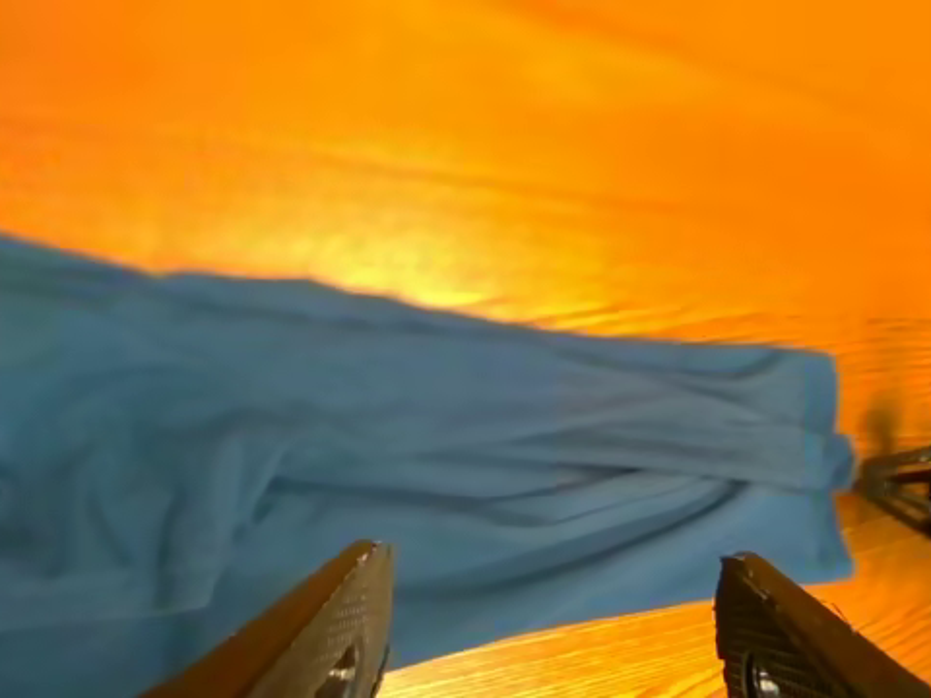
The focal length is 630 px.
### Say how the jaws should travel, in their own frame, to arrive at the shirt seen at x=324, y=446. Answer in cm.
left 13.1 / down 13.2 / forward 22.3

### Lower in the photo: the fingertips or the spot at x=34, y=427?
the fingertips

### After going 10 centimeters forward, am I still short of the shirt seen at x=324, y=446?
yes

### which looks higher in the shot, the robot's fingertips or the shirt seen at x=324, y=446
the shirt seen at x=324, y=446

